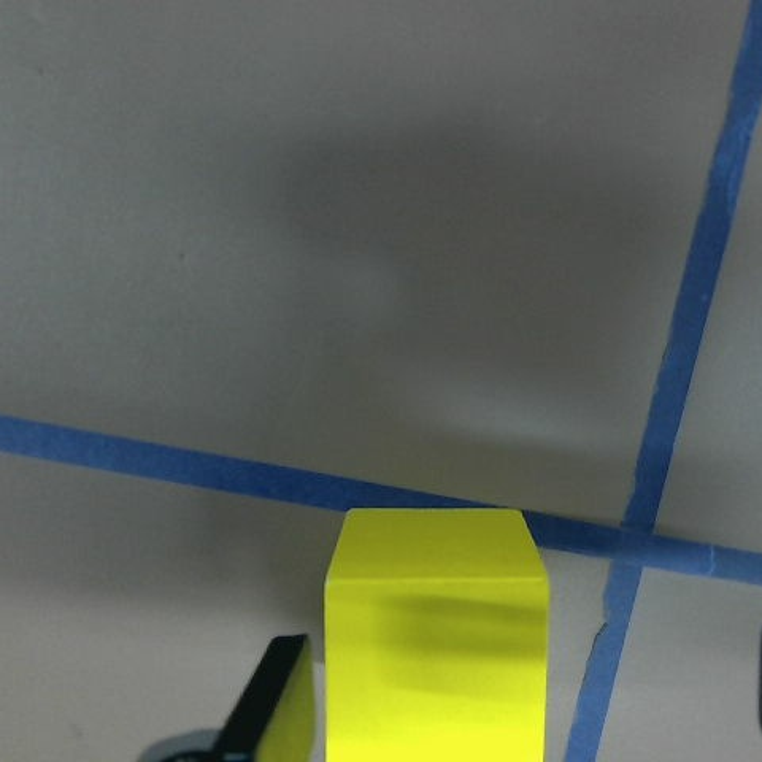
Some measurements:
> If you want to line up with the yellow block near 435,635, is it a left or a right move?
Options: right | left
left
